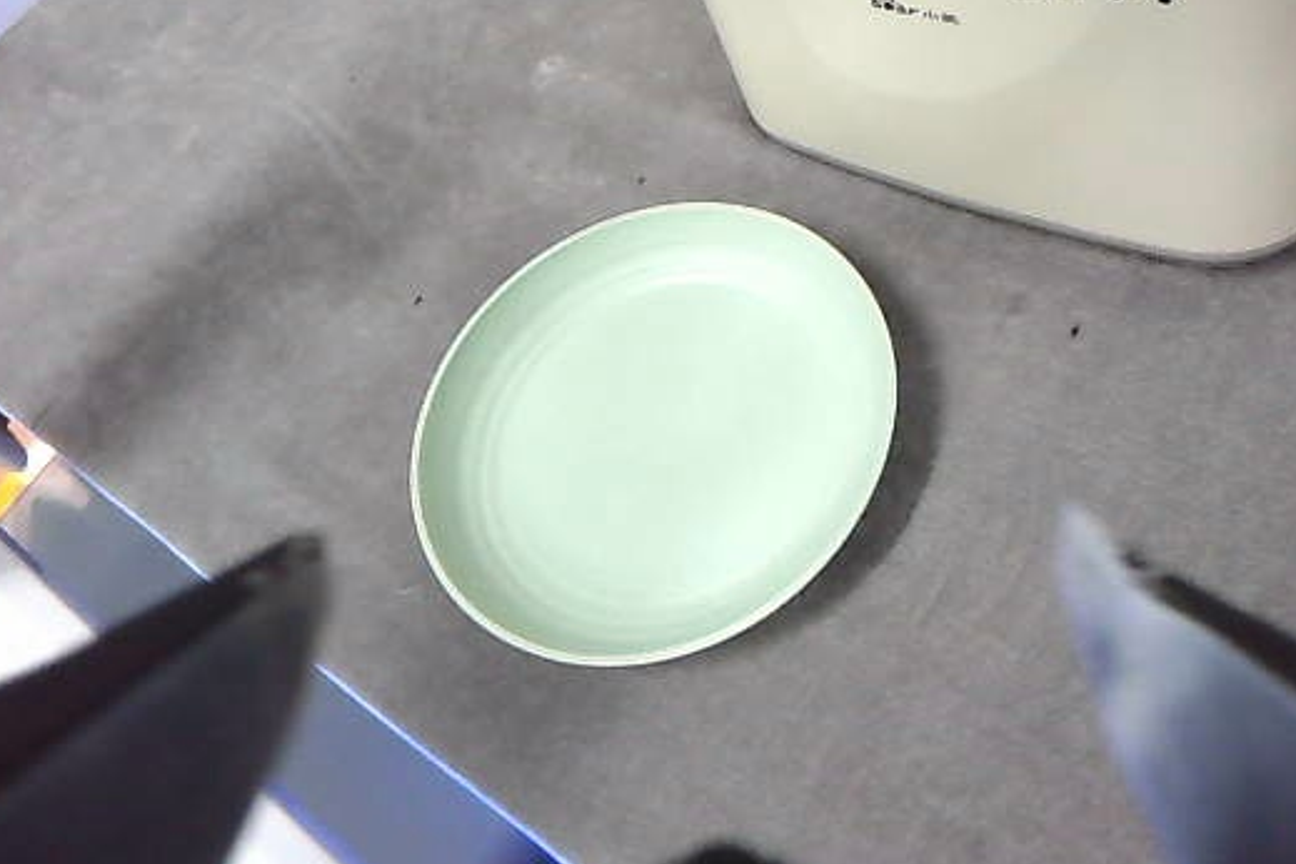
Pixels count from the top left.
[request] If you read the photo like a line of English text, does the toaster come before or after the middle?
(A) after
(B) before
[reply] A
[request] For the slowest grab of the toaster, should the gripper parked at the left or right edge of the picture be used?
(A) left
(B) right
[reply] A
